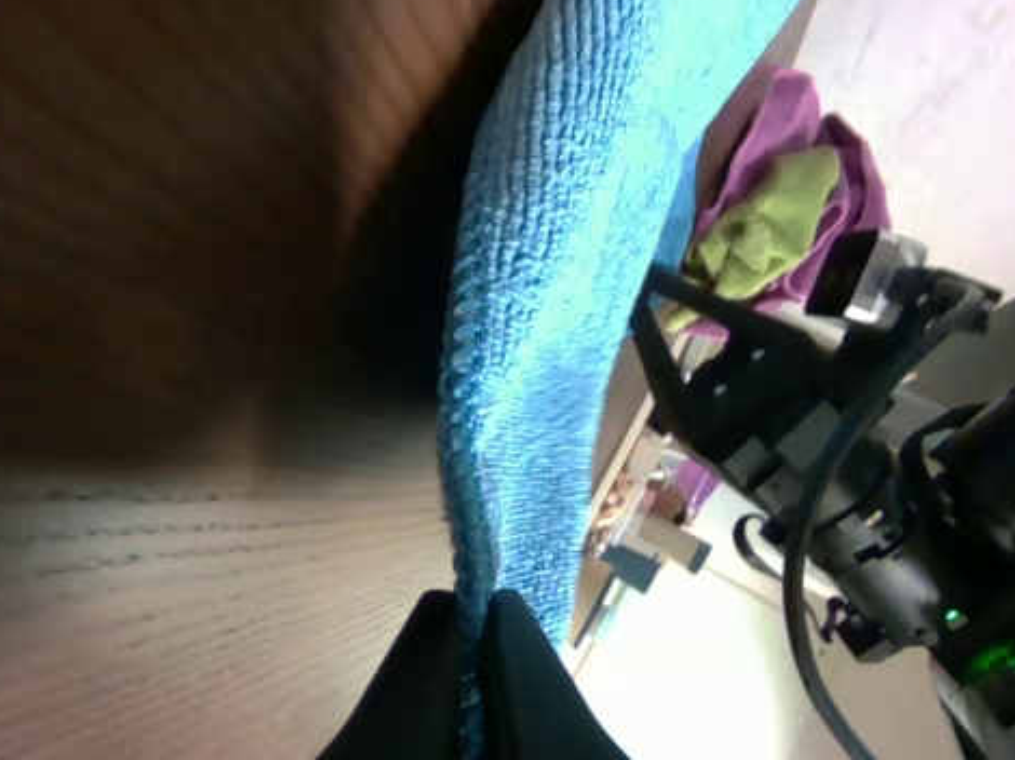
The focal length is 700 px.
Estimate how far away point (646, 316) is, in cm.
29.9
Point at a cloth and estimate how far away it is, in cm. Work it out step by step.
Location: (752, 245)
Endpoints: (745, 198), (806, 254)
Apparent span = √((806 − 745)² + (254 − 198)²) = 83 px
Real span ≈ 5.9 cm
Depth = focal length × real span / apparent span = 700 × 5.9 / 83 = 49.8 cm
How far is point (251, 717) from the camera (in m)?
0.164
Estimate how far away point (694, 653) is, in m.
3.026
